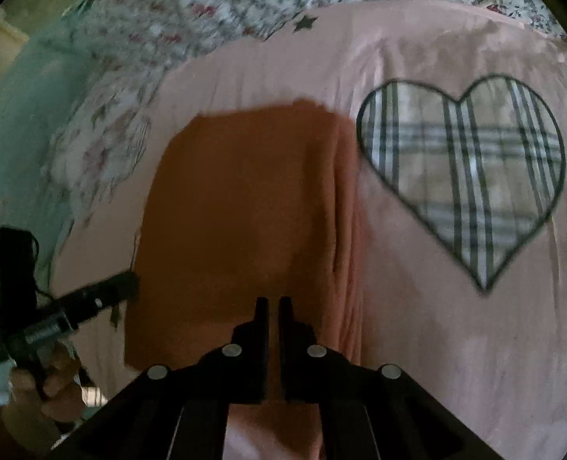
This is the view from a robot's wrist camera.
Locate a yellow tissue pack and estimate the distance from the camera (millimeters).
Not in frame
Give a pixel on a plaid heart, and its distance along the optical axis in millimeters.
(x=466, y=172), 138 mm
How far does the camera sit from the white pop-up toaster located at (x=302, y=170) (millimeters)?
Not in frame
